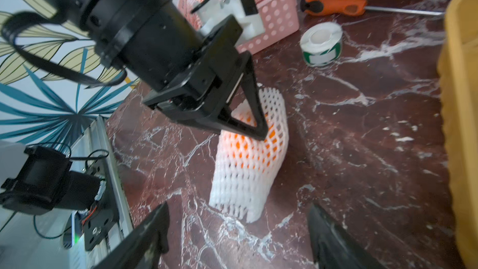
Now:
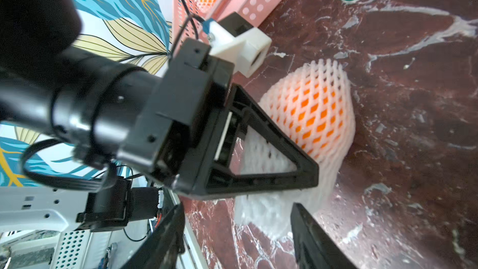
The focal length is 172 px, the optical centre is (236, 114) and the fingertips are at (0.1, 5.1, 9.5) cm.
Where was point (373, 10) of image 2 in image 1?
[322, 75]
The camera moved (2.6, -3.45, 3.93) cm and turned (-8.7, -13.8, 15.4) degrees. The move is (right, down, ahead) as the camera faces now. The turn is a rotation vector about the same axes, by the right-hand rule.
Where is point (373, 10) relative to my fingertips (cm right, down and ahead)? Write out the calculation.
In image 1: (322, 75)
Lens distortion: small
With the camera's turn undone = (322, 75) rotated by (8.7, 13.8, -15.4) degrees = (368, 3)
Parallax in y = 3 - 10 = -7 px, too small to triangulate
Estimated depth ~ 15.8 cm
Right of the camera ~ 12.7 cm
Down from the camera ~ -9.0 cm
From the fingertips = (right, down, depth) - fingertips = (12.7, -9.0, 15.8) - (0.1, 5.1, 9.5) = (12.6, -14.1, 6.3) cm
If I closed now, would that point be between the fingertips? no
